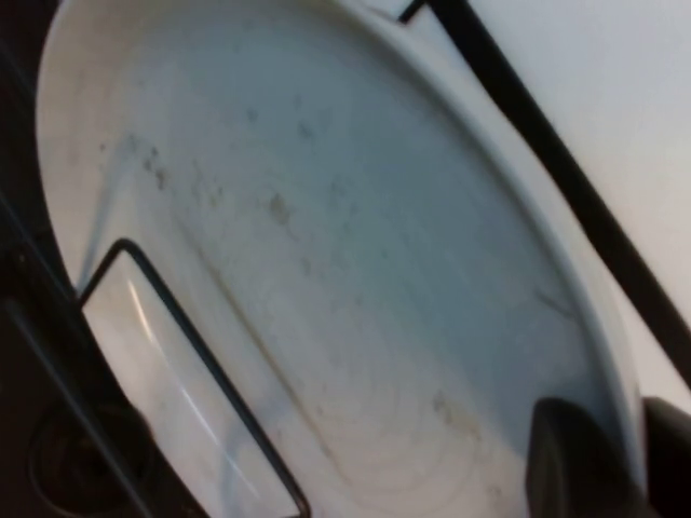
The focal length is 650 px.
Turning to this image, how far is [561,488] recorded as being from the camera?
8.8cm

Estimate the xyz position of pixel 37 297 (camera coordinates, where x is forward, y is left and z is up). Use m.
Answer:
(0.260, 0.118, -0.012)

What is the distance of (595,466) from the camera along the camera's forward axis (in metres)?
0.088

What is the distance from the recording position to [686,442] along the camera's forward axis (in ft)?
0.313

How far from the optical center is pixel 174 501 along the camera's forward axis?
0.259 meters

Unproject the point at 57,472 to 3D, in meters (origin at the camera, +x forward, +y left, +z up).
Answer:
(0.244, 0.104, -0.077)

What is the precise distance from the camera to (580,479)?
8.6 cm

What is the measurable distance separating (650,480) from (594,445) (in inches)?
0.63

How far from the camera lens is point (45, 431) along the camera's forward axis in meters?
0.248

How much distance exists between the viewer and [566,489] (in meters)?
0.085

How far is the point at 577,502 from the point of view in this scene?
0.081 m

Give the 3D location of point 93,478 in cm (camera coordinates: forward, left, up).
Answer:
(24.9, 9.2, -8.1)

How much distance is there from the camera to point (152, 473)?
0.258 m
